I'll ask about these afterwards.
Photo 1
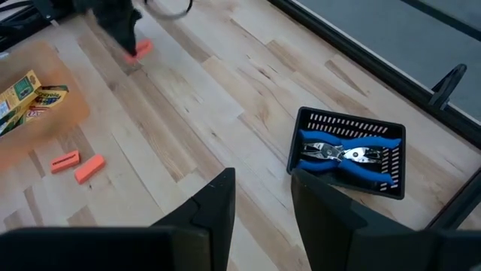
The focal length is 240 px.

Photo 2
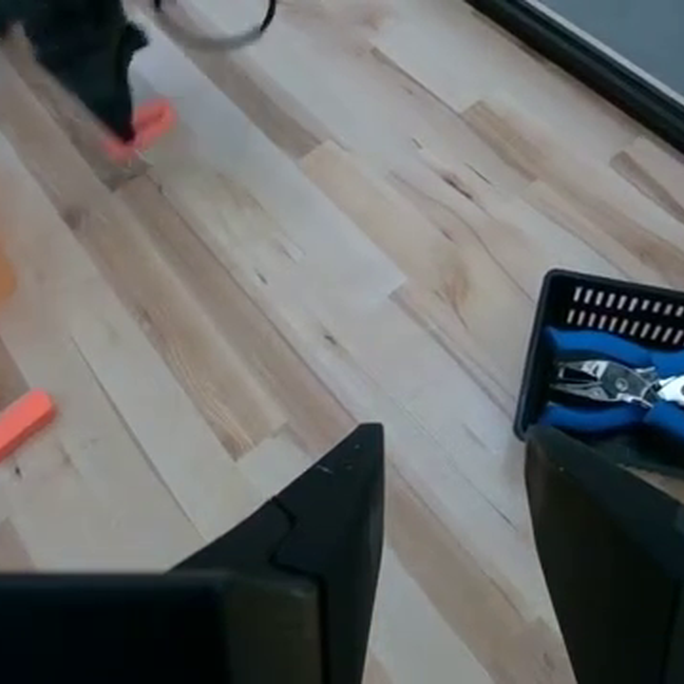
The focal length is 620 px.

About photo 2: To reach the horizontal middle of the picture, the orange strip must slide right.
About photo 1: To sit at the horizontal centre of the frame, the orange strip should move right.
